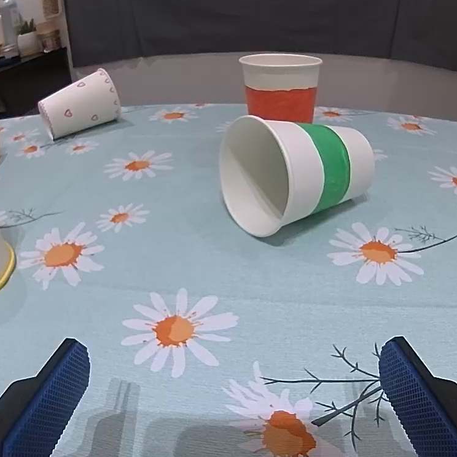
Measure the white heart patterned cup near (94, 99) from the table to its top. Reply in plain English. The white heart patterned cup near (94, 99) stands 6.4 centimeters high.
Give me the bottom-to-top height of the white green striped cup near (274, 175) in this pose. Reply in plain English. The white green striped cup near (274, 175) stands 6.8 centimeters high.
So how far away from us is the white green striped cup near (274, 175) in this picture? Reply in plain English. The camera sees the white green striped cup near (274, 175) at a depth of 27.2 centimeters.
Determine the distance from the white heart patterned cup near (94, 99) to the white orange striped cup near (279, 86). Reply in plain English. Measured point to point, the white heart patterned cup near (94, 99) and the white orange striped cup near (279, 86) are 24.1 centimeters apart.
